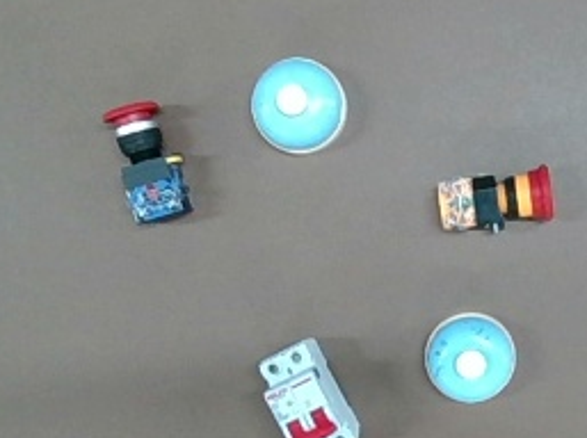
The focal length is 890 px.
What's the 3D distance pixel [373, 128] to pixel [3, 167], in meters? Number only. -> 0.262
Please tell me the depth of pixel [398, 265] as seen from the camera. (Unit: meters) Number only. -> 0.628
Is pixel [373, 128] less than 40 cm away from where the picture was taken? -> no
